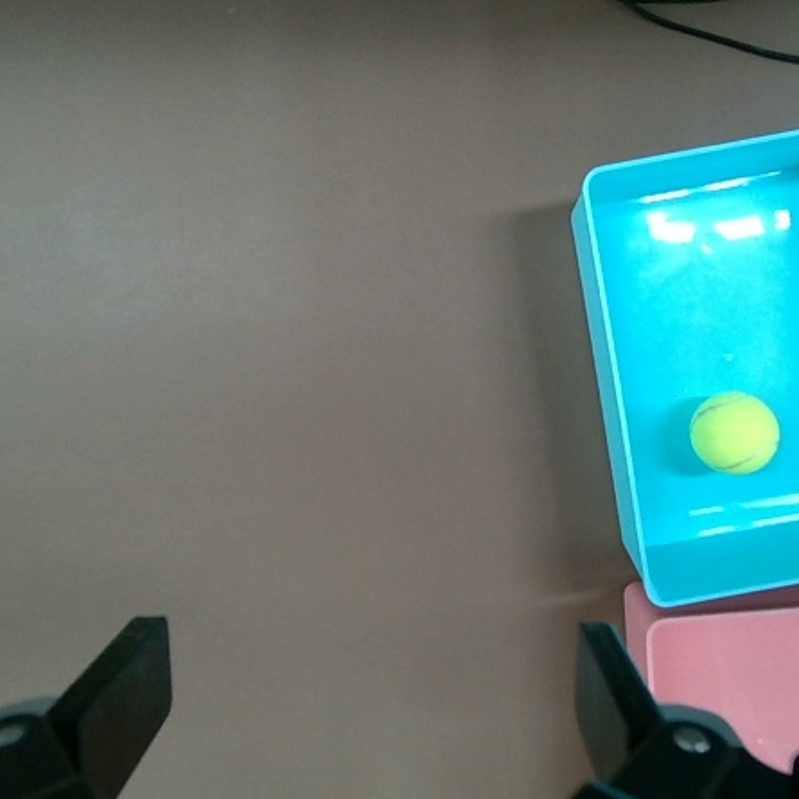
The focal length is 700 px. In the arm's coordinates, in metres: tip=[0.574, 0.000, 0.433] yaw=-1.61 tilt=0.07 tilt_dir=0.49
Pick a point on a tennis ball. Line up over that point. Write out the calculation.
Tennis ball: pixel (733, 428)
Going straight down, the gripper lands at: (426, 428)
Gap right in the image ≈ 0.237 m
Gap up in the image ≈ 0.004 m
Image right, in the arm's axes = (cos(yaw), sin(yaw)) = (cos(-1.61), sin(-1.61)) = (-0.039, -0.999)
Image up, in the arm's axes = (-sin(yaw), cos(yaw)) = (0.999, -0.039)
Move = gap right * image right + gap up * image up = 0.237 * (-0.039, -0.999) + 0.004 * (0.999, -0.039) = (-0.005, -0.237) m
Target = tip + move = (0.574, 0.000) + (-0.005, -0.237) = (0.569, -0.237) m
Length of the move = sqrt((-0.005)^2 + (-0.237)^2) = 0.237 m
Lined up to begin with (within 0.02 m)? 0.237 >= 0.02, so no
